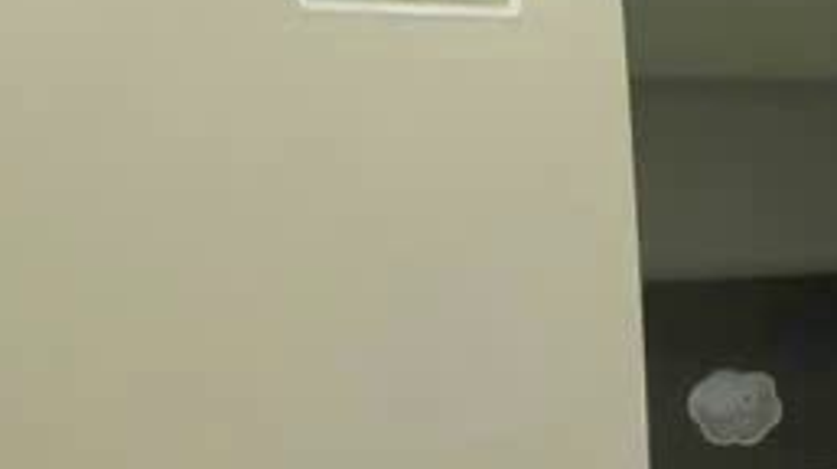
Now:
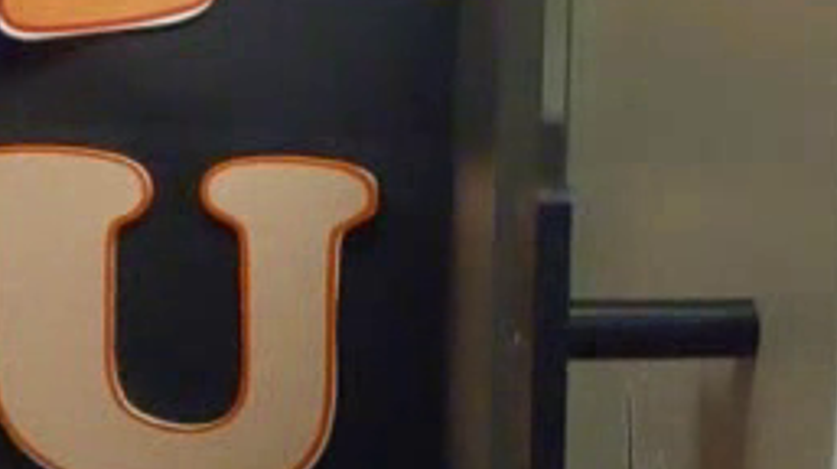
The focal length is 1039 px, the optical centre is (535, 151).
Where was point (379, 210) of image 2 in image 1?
hidden
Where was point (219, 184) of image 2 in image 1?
out of view
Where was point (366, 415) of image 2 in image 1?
out of view
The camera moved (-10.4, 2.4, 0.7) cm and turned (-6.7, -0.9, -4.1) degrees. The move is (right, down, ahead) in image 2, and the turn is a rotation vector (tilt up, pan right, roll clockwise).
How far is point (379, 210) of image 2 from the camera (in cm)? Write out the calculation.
Same point in image 1: hidden, so can't triangulate
Depth ≈ 30.6 cm
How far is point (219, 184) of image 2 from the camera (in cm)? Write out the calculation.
Same point in image 1: out of view, so can't triangulate
Depth ≈ 29.8 cm
